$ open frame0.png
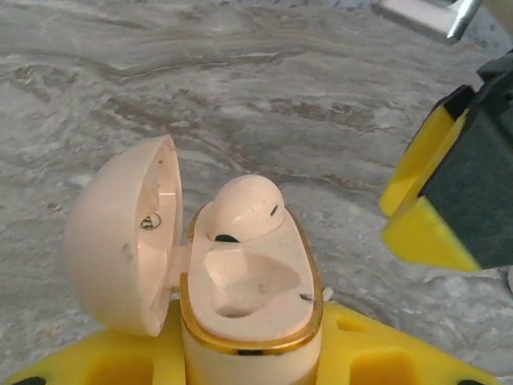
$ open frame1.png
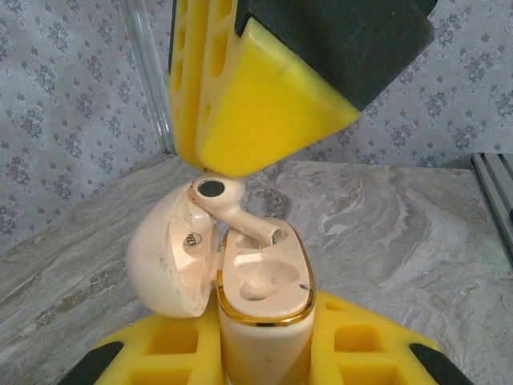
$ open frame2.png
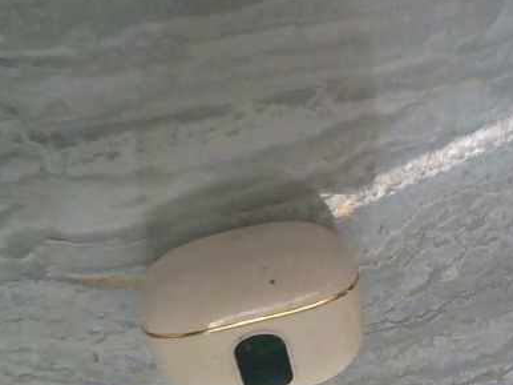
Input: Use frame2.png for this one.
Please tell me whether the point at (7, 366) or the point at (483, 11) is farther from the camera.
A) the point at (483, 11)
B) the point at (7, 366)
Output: B
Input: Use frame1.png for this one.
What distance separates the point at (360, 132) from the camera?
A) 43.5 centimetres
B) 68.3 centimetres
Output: B
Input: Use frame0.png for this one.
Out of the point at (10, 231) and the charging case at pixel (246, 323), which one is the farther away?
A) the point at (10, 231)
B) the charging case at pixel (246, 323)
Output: A
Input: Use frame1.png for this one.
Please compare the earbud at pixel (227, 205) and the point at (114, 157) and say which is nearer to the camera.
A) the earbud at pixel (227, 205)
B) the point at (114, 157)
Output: A
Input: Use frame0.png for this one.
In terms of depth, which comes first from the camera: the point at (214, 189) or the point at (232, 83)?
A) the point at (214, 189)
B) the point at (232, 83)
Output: A
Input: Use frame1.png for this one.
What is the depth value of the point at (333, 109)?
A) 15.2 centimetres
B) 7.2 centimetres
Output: B
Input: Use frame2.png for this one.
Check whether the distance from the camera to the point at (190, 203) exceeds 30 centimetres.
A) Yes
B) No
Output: B
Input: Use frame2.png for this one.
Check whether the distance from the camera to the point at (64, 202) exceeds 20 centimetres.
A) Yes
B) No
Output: B
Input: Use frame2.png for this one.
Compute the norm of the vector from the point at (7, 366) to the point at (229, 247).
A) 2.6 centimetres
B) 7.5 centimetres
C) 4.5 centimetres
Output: B
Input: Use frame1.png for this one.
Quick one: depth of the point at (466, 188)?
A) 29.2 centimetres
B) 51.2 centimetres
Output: B
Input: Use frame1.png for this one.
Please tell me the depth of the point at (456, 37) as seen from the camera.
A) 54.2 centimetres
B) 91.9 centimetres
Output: A
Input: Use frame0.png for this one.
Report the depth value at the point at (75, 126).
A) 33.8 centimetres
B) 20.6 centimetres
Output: A
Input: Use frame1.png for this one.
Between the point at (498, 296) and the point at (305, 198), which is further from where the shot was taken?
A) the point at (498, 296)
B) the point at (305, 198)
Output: B
